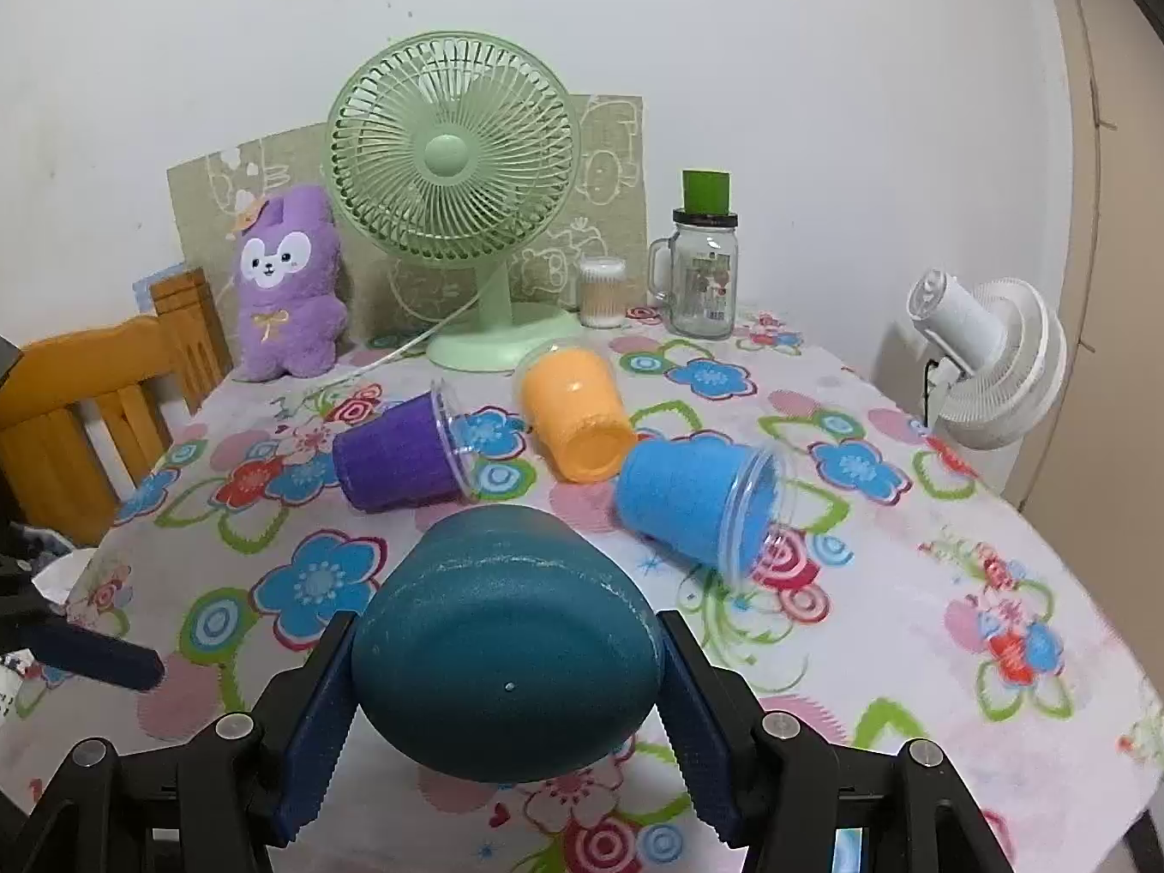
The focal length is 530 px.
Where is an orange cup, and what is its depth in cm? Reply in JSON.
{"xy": [576, 412], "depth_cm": 32.0}
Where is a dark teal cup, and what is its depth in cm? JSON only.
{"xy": [507, 654], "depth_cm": 9.2}
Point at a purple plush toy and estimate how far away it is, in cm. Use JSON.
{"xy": [289, 285], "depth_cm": 50.8}
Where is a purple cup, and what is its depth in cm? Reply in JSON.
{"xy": [400, 457], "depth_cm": 30.4}
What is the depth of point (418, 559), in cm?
10.8
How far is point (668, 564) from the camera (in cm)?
27.7
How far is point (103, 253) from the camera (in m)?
0.518
